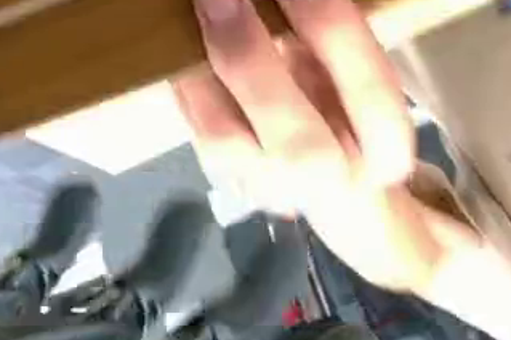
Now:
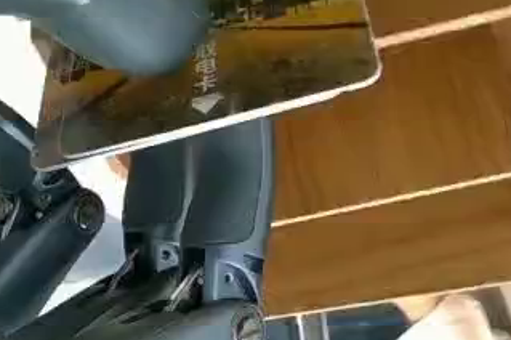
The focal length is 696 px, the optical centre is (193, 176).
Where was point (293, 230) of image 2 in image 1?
hidden
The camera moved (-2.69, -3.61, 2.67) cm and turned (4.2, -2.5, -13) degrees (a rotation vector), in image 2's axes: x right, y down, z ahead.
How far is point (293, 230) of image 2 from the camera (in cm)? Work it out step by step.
In image 1: hidden, so can't triangulate
Estimated depth ≈ 23.6 cm
